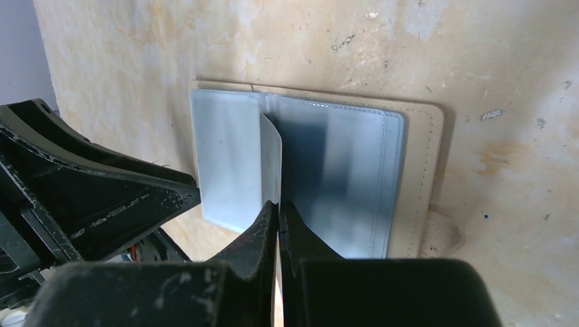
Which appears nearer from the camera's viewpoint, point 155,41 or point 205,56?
point 205,56

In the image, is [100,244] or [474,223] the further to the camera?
[100,244]

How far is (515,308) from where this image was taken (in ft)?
0.352

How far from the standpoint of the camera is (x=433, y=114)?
10.8cm

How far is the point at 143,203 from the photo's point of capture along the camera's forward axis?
194mm

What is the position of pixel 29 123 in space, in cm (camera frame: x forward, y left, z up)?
(18.3, 16.4, 2.6)

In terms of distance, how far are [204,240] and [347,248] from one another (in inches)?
6.16

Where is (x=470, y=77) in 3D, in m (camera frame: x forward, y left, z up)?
(0.097, -0.060, 0.029)

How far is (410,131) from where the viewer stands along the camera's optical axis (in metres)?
0.115

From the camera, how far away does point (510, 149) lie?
0.095 meters

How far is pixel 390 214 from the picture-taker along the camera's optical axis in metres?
0.129

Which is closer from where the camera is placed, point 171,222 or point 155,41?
point 155,41

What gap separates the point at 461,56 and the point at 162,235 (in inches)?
12.77

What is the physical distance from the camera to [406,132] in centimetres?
11.6

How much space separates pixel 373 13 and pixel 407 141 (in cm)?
5.1

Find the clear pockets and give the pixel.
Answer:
(341, 163)

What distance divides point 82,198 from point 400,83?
0.184 meters

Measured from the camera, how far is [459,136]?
104 millimetres
